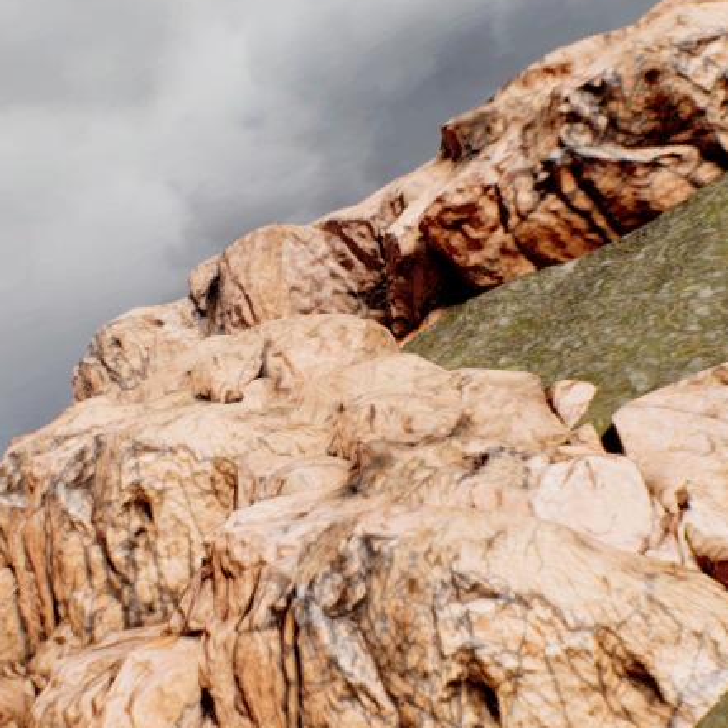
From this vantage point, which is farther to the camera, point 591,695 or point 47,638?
point 47,638

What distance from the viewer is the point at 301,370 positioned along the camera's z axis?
52218 mm

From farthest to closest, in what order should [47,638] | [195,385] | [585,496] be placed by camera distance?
[195,385] > [47,638] > [585,496]

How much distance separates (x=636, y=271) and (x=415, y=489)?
2589 cm

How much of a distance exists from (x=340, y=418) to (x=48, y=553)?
23377mm

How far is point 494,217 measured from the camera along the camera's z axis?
53267mm

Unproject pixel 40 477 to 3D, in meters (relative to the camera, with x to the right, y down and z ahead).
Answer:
(-27.70, 9.72, 42.49)

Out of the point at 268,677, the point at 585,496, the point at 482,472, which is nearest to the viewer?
the point at 268,677

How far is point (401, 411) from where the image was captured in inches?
1331

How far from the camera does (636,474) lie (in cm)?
2115

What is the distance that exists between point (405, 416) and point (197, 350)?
36445 mm

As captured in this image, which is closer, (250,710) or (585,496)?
(250,710)

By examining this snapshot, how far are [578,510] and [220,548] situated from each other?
570 inches

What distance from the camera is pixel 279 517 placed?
27438mm

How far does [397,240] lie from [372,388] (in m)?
31.5

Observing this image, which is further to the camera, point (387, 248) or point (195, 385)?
point (387, 248)

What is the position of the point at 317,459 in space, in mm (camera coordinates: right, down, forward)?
(-3171, 6141, 34209)

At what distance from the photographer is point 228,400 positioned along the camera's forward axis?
52355 millimetres

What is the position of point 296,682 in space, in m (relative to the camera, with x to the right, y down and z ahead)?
(-2.29, 10.25, 17.27)

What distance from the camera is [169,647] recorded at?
24.3 meters

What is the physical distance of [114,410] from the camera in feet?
170

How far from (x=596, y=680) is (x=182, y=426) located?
96.4ft

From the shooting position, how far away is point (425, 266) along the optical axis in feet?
206
